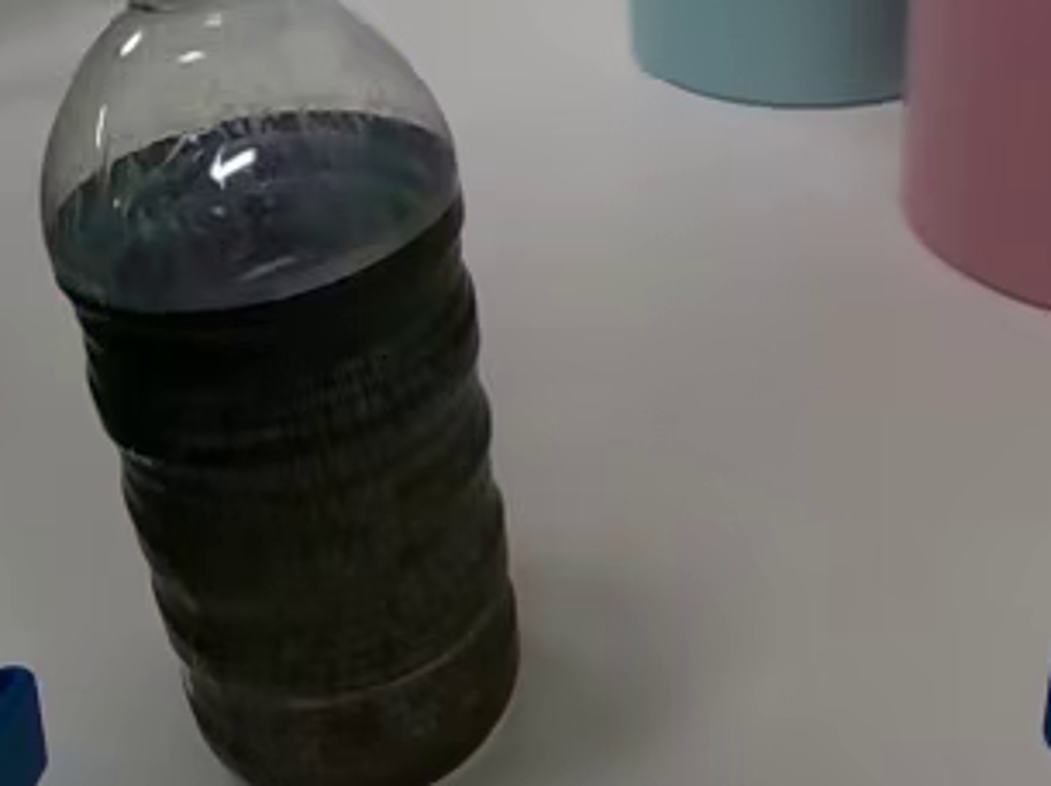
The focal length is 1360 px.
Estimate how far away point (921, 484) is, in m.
0.331
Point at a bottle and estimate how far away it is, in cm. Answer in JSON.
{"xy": [256, 243], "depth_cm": 19.9}
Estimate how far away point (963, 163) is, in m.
0.396
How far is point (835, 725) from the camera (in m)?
0.272
